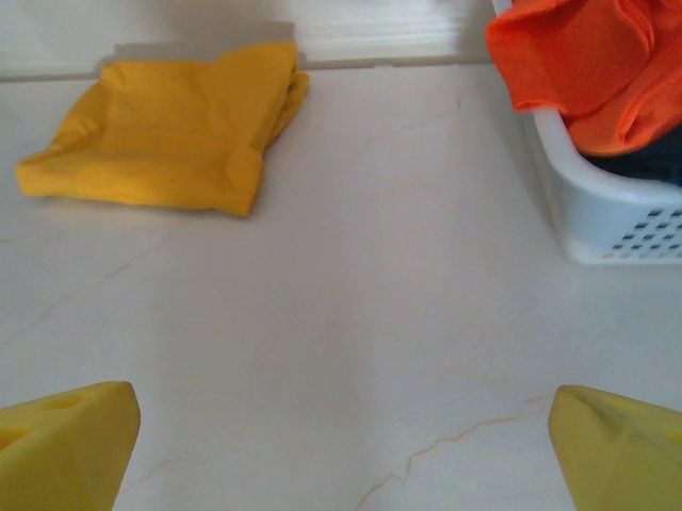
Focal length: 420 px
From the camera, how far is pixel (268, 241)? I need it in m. About 0.335 m.
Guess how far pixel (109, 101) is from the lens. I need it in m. Maybe 0.461 m.
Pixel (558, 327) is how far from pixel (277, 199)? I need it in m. It's about 0.237 m.
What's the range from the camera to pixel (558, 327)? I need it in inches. That's 10.2 in.
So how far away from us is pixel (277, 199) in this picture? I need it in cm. Approximately 36.5 cm.
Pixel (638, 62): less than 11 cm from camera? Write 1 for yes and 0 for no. 0
